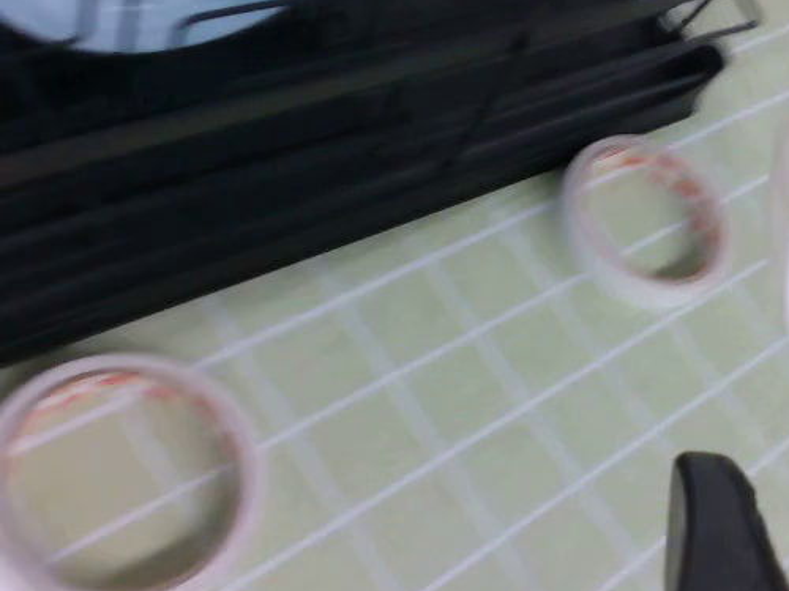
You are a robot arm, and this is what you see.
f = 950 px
I'm wondering whether the tape roll at [657, 293] is less wide than 200mm.
Yes
What's the distance to the rack at [489, 38] from the camera position, in millimetres? Roughly is fine. Answer in a sentence.
That's 340mm.
Estimate how far from the lens the tape roll at [657, 293] is. Measure in millimetres. Roughly is fine. Answer in a sentence.
It's about 460mm away.
